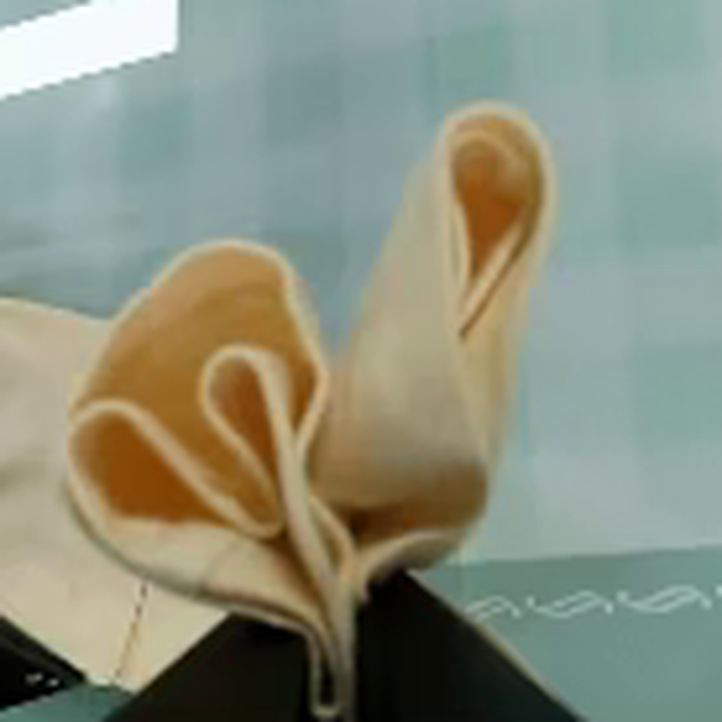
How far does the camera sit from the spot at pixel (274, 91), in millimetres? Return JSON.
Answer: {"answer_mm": 554}
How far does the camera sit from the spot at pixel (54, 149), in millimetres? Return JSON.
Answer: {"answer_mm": 598}
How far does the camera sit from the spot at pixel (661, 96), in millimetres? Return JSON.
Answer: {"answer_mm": 480}
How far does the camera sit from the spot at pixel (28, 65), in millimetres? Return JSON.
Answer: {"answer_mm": 619}
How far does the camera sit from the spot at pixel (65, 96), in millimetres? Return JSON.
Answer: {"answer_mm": 603}
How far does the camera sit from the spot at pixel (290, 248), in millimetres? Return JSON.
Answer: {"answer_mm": 529}
